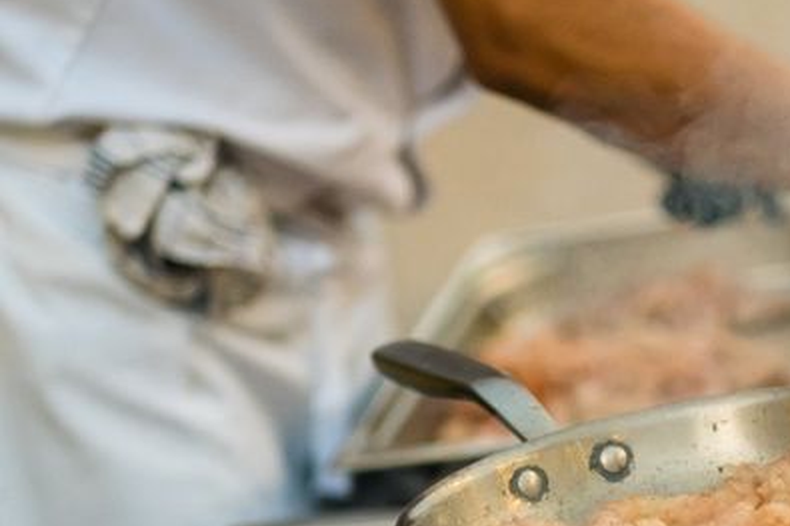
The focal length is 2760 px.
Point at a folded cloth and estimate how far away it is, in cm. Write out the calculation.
Location: (181, 217)
Endpoints: (103, 131), (253, 297)
Size in the image = √((253 - 103)² + (297 - 131)²) = 224 px
Actual size ≈ 14.0 cm
Depth = focal length × actual size / size in the image = 2760 × 14.0 / 224 = 172.5 cm
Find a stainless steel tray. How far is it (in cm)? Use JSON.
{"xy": [617, 265], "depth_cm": 217.7}
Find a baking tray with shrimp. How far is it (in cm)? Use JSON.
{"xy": [637, 323], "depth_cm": 205.3}
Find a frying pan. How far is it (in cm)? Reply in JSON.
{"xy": [687, 461], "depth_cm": 138.2}
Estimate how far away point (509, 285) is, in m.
2.148
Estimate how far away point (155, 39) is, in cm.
174.4
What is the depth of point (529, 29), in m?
1.672
